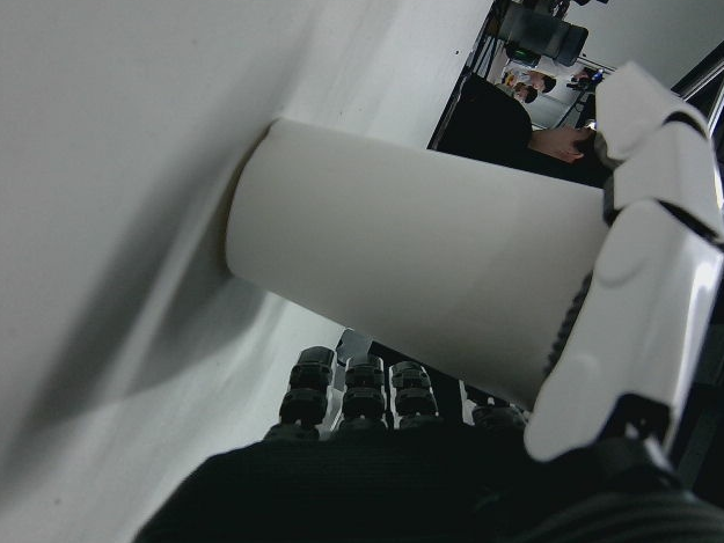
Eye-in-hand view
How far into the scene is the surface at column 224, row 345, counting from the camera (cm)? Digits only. 20.6
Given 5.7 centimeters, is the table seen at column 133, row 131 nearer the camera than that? no
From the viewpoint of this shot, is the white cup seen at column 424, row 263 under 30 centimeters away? yes
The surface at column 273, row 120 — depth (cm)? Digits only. 16.2
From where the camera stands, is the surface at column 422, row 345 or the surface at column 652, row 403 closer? surface at column 652, row 403
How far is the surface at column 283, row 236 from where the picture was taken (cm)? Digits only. 15.1
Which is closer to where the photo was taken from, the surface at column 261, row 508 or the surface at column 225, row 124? surface at column 261, row 508
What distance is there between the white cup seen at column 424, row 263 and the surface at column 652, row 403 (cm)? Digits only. 6.8
